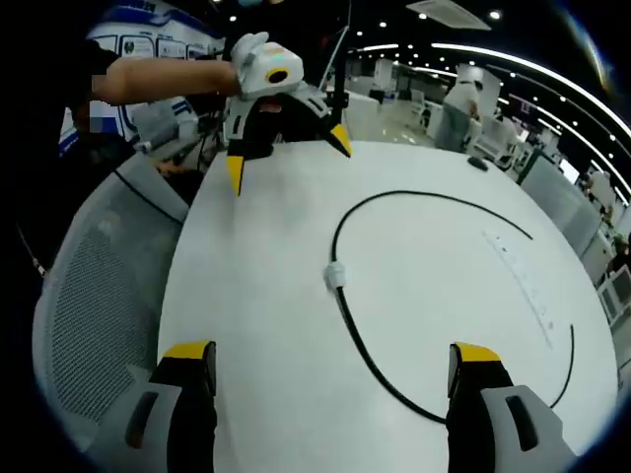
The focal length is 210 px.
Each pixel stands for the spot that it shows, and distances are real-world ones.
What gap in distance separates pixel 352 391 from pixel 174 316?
0.733ft

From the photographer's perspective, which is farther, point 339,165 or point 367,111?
point 367,111

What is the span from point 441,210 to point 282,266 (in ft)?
1.138

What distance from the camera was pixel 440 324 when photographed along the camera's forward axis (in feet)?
0.724

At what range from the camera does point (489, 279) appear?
0.895 feet

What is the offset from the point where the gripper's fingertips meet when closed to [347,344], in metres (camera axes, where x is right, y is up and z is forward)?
(0.021, -0.044, 0.079)

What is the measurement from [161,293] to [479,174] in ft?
3.232

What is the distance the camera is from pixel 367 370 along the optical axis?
0.185m

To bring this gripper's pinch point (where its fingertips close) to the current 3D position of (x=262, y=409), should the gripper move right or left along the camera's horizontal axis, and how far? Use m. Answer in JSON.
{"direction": "left", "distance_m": 0.062}

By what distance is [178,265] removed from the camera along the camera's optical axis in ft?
0.829

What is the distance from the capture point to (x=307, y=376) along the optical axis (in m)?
0.177

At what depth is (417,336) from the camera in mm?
211

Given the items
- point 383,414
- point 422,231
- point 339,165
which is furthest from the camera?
point 339,165

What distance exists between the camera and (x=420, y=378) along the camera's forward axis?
17.5 centimetres

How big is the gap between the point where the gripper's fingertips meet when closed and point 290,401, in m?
0.100

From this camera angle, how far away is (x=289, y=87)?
7.84 inches

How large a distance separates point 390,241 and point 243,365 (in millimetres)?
266

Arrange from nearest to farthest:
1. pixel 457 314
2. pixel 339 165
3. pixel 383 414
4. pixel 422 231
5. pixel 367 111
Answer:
pixel 383 414
pixel 457 314
pixel 422 231
pixel 339 165
pixel 367 111

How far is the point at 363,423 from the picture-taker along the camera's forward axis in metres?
0.144

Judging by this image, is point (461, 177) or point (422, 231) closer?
point (422, 231)

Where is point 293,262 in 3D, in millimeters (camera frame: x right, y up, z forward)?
(-40, -23, 276)

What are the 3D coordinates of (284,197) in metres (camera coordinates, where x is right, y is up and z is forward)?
(-0.073, 0.089, 0.377)

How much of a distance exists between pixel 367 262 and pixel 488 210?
16.80 inches

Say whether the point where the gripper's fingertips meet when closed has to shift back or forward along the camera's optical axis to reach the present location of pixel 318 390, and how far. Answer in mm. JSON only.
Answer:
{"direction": "forward", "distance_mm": 42}

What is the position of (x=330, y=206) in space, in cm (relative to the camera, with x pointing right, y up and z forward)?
(1.3, 6.9, 36.7)

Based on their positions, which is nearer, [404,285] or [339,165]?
[404,285]

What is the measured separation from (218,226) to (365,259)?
0.239 m
